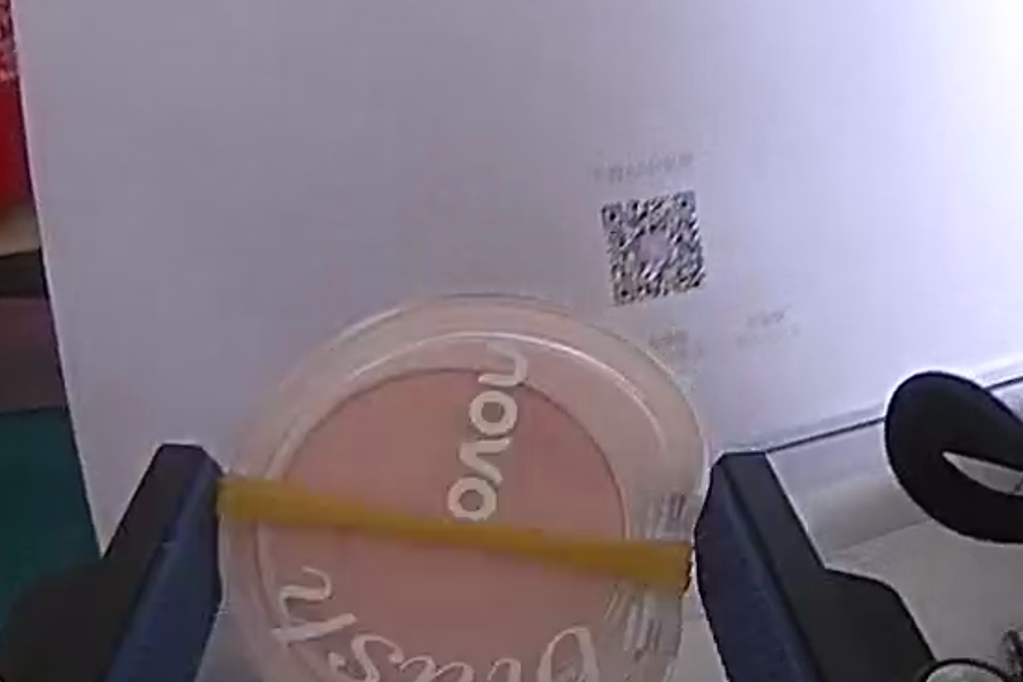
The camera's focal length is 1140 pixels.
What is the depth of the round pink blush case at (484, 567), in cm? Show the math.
Actual size ≈ 4.6 cm
Opposite edges: (232, 528), (682, 598)
Apparent size = √((682 − 232)² + (598 − 528)²) = 455 px
Depth = focal length × actual size ÷ apparent size = 1140 × 4.6 ÷ 455 = 11.5 cm
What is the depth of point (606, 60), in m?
0.213
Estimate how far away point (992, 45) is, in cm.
22.6
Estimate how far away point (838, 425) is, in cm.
21.8
